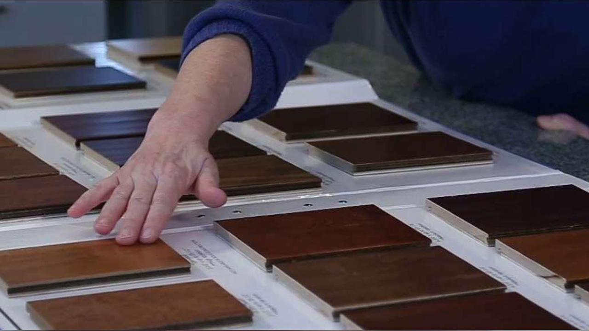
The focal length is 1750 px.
How far does the cherry stained wood sample located at (458, 315) extend at its longest in m?
Answer: 0.2 metres
